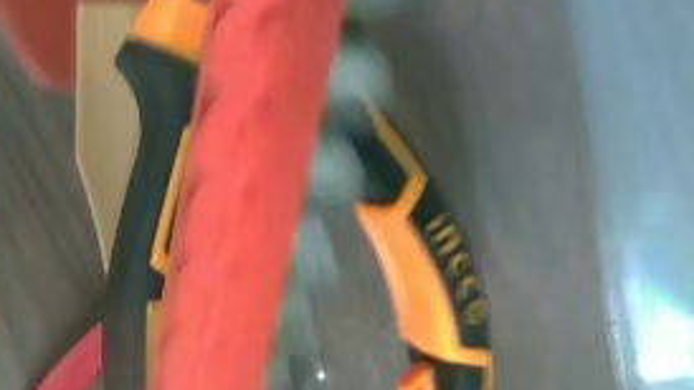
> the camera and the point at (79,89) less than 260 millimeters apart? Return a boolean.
true
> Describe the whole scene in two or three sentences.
A long red object runs down the view in front of black and orange parts that look like tool handles, one of them with lettering on it. Behind them is a greyish-brown surface, with a tan piece at the left. The right side is a pale bluish area with a bright shiny spot.
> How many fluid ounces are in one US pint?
There are 16 US fluid ounces in one US pint.
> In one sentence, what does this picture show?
It shows a blurry close-up of a long red object in front of black and orange tool-like parts on a greyish-brown surface.
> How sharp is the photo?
Quite blurry
